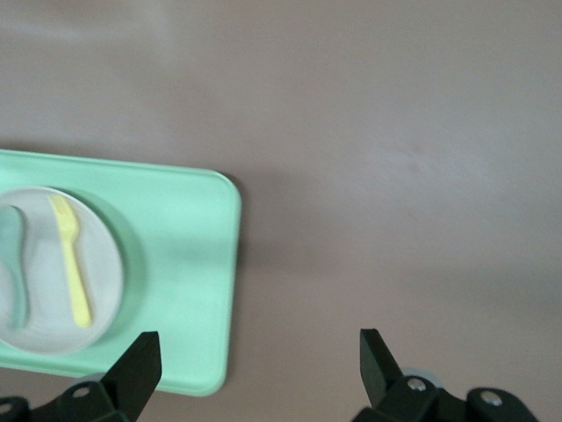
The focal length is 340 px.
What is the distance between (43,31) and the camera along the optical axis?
0.38 meters

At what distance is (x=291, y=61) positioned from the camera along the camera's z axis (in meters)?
0.36

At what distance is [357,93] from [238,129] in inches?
5.30

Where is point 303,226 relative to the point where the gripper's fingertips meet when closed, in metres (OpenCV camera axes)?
(0.033, -0.044, 0.217)

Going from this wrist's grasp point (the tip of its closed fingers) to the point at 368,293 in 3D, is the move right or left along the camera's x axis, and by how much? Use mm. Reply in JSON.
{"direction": "right", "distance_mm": 107}

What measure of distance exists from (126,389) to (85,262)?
332 millimetres

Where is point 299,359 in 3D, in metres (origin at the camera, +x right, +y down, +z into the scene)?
(0.020, 0.172, 0.397)

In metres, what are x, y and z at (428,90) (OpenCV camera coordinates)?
(0.152, -0.128, 0.355)

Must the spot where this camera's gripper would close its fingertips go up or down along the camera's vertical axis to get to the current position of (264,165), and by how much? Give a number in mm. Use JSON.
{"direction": "up", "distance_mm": 111}

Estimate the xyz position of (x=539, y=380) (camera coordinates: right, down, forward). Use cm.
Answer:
(28.6, 18.7, 37.6)

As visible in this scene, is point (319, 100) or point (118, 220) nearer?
point (319, 100)

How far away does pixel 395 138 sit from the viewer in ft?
1.19

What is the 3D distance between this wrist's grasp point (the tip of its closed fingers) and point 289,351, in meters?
0.26

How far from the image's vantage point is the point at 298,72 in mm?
364

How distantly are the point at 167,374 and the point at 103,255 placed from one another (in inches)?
6.45

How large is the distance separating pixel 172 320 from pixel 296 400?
176 millimetres

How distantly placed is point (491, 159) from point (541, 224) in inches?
3.48

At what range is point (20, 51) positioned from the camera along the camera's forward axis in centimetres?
38.7

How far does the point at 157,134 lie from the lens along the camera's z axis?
0.38 meters

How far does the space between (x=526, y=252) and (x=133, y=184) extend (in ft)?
1.45

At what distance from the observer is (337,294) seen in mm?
386

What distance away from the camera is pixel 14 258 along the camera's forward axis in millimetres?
409

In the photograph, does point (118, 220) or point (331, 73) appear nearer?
point (331, 73)

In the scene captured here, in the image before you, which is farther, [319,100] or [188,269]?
[188,269]

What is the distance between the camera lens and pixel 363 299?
0.38 meters
